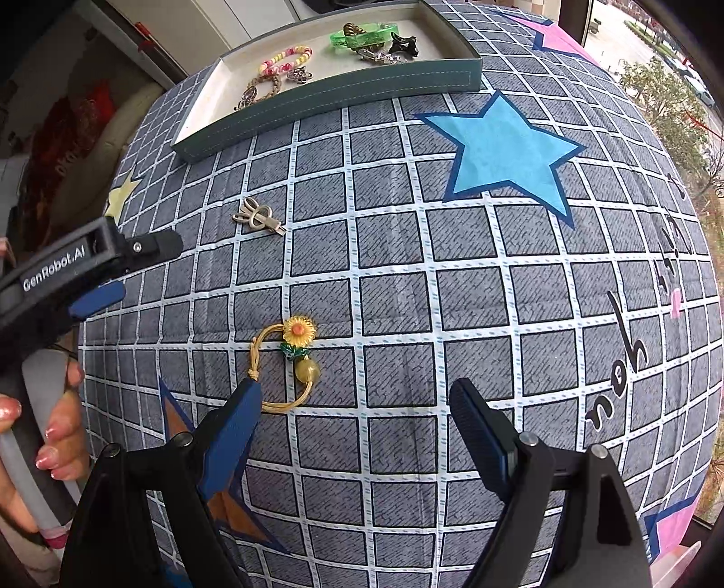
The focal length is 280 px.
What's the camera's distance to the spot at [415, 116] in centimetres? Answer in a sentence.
From the viewpoint of this photo, the spot at [415, 116] is 17.3 centimetres away.
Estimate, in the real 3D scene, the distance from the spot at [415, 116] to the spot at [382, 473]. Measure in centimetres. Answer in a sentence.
A straight line from the spot at [415, 116] to the spot at [382, 473] would be 24.5 centimetres long.
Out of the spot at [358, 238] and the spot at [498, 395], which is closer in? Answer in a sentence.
Between the spot at [358, 238] and the spot at [498, 395], the lens is nearest to the spot at [498, 395].
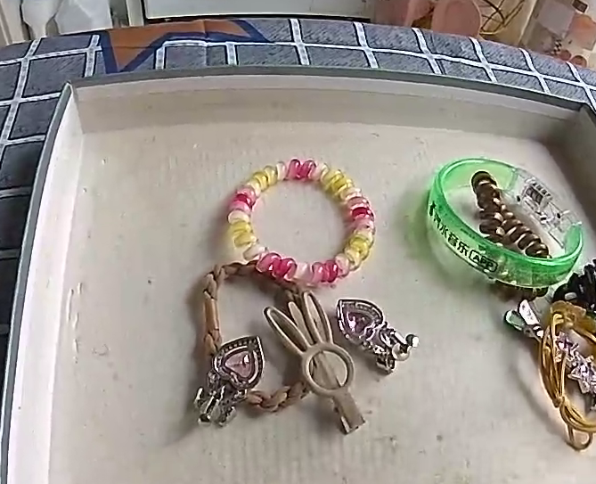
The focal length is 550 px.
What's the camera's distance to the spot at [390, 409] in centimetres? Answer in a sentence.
From the viewpoint of this photo, the spot at [390, 409] is 19.7 centimetres away.
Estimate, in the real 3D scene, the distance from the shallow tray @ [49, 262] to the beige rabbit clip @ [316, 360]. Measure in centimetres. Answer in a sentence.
A straight line from the shallow tray @ [49, 262] to the beige rabbit clip @ [316, 360] would be 11.3 centimetres long.
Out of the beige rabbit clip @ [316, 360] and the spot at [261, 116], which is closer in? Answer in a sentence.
Between the beige rabbit clip @ [316, 360] and the spot at [261, 116], the lens is nearest to the beige rabbit clip @ [316, 360].
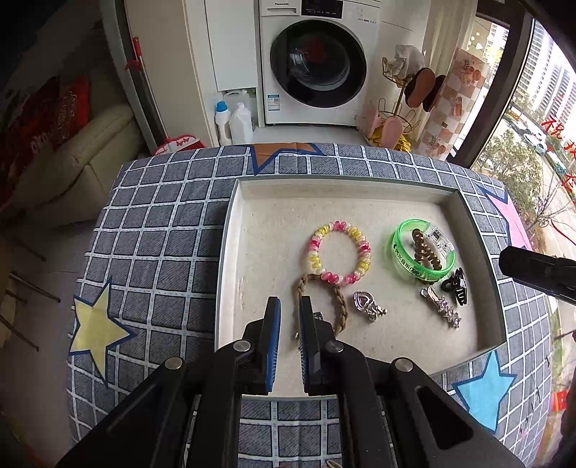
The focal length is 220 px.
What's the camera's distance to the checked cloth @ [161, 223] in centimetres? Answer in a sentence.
From the viewpoint of this photo, the checked cloth @ [161, 223] is 24.4 centimetres away.
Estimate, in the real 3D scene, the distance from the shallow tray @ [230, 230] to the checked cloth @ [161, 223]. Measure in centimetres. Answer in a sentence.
A straight line from the shallow tray @ [230, 230] to the checked cloth @ [161, 223] would be 10.7 centimetres long.
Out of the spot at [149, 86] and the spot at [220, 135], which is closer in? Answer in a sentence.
Between the spot at [149, 86] and the spot at [220, 135], the lens is nearest to the spot at [149, 86].
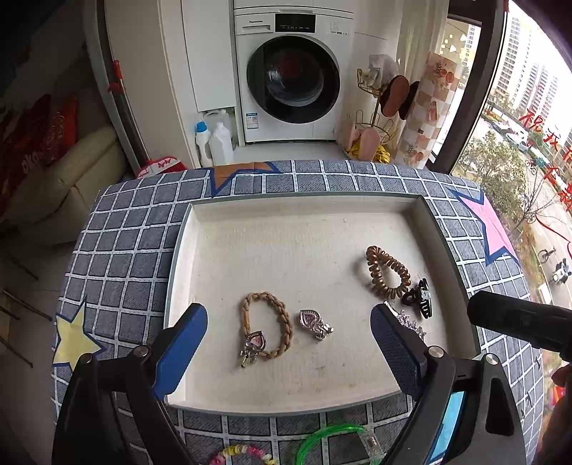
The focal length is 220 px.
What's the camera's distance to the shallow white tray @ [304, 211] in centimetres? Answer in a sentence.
From the viewpoint of this photo, the shallow white tray @ [304, 211] is 26.0 centimetres away.
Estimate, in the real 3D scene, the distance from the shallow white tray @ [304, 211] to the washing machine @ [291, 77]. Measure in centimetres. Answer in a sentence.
A straight line from the shallow white tray @ [304, 211] to the washing machine @ [291, 77] would be 99.4 centimetres long.
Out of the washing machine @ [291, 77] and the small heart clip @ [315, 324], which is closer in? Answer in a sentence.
Between the washing machine @ [291, 77] and the small heart clip @ [315, 324], the lens is nearest to the small heart clip.
